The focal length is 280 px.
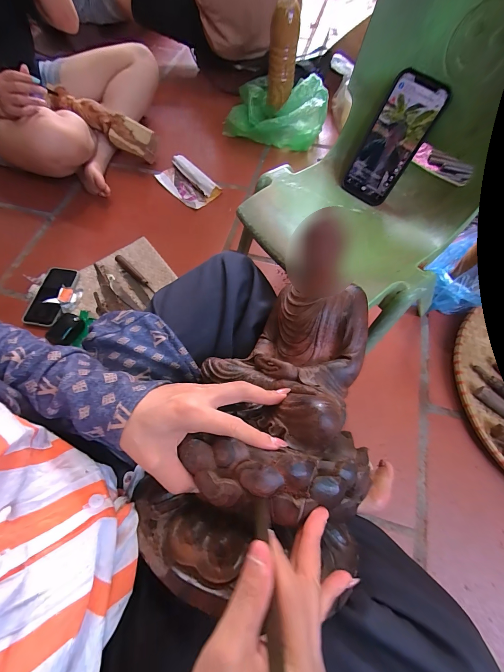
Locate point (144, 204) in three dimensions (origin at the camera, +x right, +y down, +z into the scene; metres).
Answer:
(-0.299, -0.368, 0.792)

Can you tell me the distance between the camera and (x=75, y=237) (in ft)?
2.54

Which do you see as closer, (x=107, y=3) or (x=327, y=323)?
(x=327, y=323)

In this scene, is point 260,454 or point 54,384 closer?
point 260,454

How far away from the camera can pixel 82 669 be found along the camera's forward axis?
19.7 cm

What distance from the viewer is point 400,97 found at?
394 mm

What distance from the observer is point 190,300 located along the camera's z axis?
1.311 ft

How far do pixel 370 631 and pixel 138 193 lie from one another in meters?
0.97

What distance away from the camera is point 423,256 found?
0.41 metres

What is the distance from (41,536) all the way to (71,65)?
1166mm

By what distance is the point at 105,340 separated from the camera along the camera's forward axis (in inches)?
13.79

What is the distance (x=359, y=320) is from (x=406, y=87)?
343 mm

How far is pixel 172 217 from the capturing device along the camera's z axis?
2.566 ft

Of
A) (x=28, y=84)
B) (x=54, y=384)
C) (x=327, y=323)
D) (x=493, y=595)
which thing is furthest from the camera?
(x=28, y=84)

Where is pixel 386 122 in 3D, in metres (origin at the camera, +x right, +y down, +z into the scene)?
(0.198, -0.315, 0.417)

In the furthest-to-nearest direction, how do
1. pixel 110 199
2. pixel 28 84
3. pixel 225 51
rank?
pixel 225 51
pixel 110 199
pixel 28 84

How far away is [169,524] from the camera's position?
9.79 inches

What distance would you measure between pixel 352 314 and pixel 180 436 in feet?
0.70

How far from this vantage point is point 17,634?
0.17 m

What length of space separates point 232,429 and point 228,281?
0.24 metres

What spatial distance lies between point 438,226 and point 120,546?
56.4 centimetres

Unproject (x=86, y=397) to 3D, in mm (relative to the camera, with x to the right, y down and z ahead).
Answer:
(-142, 53, 243)

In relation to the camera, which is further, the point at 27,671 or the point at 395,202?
the point at 395,202
